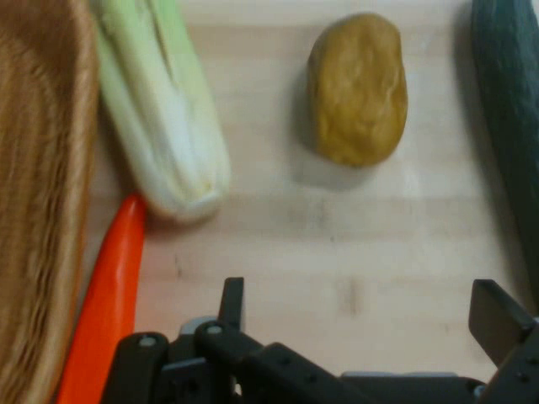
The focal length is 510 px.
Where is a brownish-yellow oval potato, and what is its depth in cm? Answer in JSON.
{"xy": [358, 94], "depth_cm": 30.4}
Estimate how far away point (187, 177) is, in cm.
29.8
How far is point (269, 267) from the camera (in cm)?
32.2
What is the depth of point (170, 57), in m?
0.315
